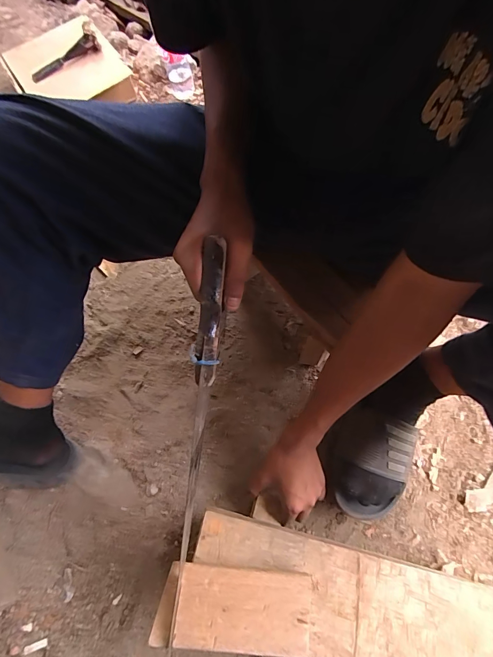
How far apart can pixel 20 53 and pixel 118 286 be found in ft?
2.423

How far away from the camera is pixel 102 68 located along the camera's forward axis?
0.895 m

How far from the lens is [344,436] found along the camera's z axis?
50.4 cm

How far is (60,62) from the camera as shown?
88.6cm

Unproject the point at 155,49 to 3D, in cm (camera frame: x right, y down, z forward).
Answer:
(-25.0, -76.9, 94.1)

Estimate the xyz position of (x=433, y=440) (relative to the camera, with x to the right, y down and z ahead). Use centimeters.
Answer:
(30.2, 18.1, 55.3)

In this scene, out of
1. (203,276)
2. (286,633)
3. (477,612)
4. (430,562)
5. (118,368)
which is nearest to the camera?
(203,276)

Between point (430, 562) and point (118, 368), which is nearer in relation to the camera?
point (430, 562)

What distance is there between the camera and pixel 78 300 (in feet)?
1.572

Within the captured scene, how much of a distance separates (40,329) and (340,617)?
48.9 centimetres

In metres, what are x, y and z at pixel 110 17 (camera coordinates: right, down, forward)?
(-0.438, -1.001, 1.099)

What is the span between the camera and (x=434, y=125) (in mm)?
210

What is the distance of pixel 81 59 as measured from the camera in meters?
0.890

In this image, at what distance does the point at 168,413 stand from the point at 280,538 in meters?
0.279

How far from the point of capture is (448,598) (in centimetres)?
39.9

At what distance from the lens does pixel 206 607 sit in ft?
1.151

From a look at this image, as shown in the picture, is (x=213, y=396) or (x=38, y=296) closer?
(x=38, y=296)

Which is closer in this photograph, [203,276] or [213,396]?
[203,276]

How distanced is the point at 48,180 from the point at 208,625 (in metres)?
0.467

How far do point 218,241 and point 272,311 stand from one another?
1.165 ft

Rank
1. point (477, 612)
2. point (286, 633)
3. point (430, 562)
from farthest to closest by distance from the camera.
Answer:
point (430, 562) > point (477, 612) > point (286, 633)

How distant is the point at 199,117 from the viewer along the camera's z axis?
14.66 inches

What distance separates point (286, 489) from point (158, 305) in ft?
1.344
